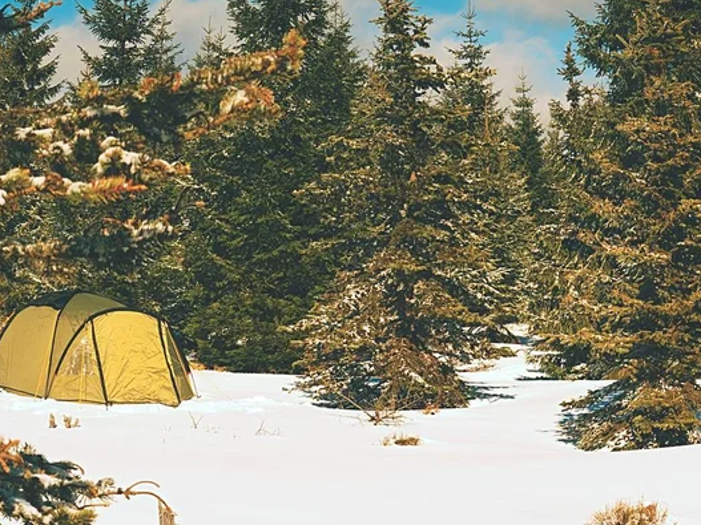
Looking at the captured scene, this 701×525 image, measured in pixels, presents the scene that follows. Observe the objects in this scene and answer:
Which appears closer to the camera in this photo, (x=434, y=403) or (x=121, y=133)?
(x=121, y=133)

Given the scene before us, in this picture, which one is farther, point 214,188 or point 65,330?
point 214,188

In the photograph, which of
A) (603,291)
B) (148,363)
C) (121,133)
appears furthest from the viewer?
(148,363)

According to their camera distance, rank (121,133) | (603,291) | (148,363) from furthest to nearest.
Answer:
1. (148,363)
2. (603,291)
3. (121,133)

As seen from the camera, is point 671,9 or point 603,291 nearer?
point 603,291

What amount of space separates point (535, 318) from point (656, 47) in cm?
664

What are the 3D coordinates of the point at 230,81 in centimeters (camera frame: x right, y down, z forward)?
(-59, -89, 389)

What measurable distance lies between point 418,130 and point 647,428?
8253mm

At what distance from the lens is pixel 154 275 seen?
25405 mm

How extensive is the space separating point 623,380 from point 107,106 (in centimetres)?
1217

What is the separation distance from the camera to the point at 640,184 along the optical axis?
44.5ft

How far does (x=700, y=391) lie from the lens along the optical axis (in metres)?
13.7

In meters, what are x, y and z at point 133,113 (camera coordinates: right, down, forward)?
(-1.07, -0.74, 3.93)

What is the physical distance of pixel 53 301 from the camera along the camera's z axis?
1720cm

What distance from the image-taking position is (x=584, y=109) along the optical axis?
23044mm

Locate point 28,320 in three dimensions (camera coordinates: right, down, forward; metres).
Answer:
(-6.96, 1.26, 17.18)

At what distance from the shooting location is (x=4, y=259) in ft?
13.4

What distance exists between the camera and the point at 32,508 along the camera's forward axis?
13.2 feet

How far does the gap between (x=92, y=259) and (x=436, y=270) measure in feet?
46.7

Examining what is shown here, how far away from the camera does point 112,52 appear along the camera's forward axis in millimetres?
29331

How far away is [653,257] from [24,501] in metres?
11.4

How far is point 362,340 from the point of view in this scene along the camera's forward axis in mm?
17021

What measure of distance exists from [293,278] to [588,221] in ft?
28.3
